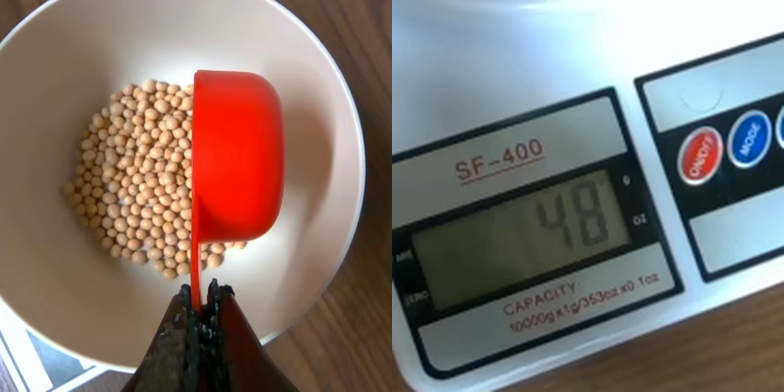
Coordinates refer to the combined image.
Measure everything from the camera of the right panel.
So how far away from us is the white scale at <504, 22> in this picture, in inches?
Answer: I'd say 7in.
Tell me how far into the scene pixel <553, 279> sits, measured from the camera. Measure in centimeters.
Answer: That's 17cm.
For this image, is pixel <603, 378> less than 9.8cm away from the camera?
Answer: No.
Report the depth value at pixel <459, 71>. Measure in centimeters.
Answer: Close to 17cm.
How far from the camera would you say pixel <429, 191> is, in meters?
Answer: Close to 0.17m.
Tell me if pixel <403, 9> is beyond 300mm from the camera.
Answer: No.
